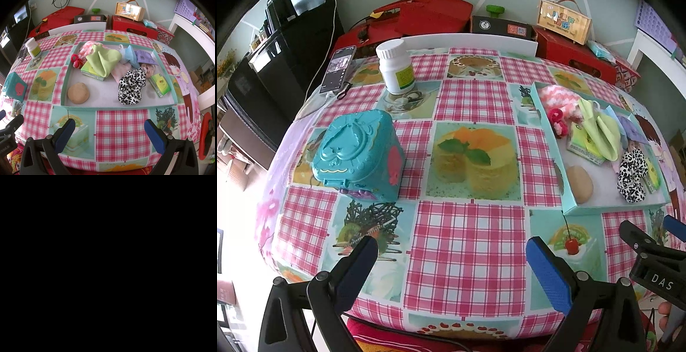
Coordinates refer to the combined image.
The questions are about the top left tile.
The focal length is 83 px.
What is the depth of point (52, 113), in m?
0.16
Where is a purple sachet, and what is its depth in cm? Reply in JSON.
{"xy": [145, 58], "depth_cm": 19.5}
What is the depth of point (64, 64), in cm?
22.3
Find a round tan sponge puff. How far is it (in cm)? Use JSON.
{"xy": [78, 93], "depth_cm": 16.8}
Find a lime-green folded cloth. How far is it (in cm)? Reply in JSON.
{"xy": [104, 60], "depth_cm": 16.1}
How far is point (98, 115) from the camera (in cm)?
17.1
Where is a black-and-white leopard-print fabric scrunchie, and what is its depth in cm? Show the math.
Position in the image: (131, 88)
Endpoints: (118, 84), (144, 86)
Size in the image = √((144 - 118)² + (86 - 84)²) = 26 px
Physical size ≈ 5.8 cm
Depth = focal length × physical size / size in the image = 83 × 5.8 / 26 = 18.5 cm
